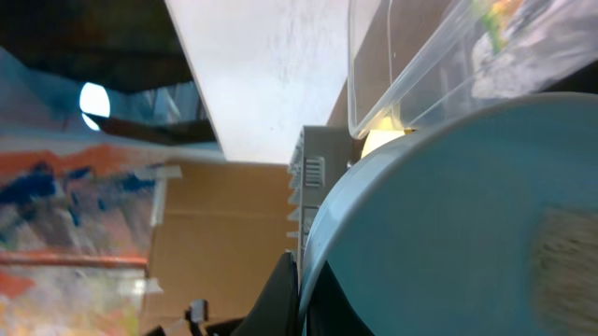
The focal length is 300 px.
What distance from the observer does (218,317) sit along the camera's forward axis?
3.636 ft

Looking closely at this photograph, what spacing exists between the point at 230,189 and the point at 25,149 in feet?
2.776

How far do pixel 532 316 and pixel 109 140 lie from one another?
1.447m

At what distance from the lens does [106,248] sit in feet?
3.745

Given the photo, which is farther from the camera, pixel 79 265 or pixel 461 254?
pixel 79 265

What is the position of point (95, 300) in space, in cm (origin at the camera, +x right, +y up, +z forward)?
(-72.7, -48.5, 108.9)

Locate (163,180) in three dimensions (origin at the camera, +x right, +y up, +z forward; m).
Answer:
(-0.541, -0.058, 1.238)

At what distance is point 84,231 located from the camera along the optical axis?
45.36 inches

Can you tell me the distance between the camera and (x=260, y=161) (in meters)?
1.280

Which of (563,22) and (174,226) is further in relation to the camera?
(174,226)

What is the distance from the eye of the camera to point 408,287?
0.419ft

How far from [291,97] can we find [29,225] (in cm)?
113.8

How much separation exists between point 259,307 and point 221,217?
1.201 m

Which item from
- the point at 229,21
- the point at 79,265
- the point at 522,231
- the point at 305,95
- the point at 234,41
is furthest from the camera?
the point at 79,265

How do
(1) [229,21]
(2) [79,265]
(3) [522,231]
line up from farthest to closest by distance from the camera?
1. (2) [79,265]
2. (1) [229,21]
3. (3) [522,231]

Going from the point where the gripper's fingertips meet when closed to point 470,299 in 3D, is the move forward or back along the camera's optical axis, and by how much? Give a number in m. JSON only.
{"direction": "forward", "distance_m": 0.034}

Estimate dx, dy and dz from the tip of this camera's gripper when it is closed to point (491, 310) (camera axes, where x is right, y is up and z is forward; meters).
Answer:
(0.083, -0.027, 0.033)

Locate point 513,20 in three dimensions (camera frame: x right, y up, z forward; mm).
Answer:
(122, 83, 169)

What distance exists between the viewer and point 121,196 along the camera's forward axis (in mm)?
1205

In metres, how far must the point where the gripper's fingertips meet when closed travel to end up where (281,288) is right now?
0.027

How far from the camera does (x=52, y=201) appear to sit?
3.853 ft

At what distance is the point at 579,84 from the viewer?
0.441 feet

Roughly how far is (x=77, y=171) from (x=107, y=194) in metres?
0.164

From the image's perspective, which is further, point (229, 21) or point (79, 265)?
point (79, 265)

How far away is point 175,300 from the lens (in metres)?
1.116

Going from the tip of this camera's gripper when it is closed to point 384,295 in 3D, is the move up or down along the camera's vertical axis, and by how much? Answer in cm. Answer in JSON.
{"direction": "down", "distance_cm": 1.9}

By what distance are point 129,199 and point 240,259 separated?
50.6cm
